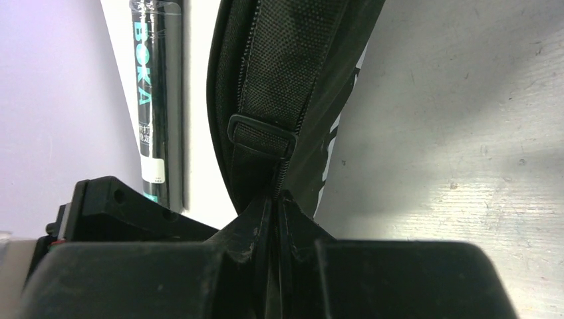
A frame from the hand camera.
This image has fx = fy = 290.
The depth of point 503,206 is 0.188 m.
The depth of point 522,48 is 0.168 m.
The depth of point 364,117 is 0.248 m.
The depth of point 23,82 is 0.548 m.
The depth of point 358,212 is 0.268 m.
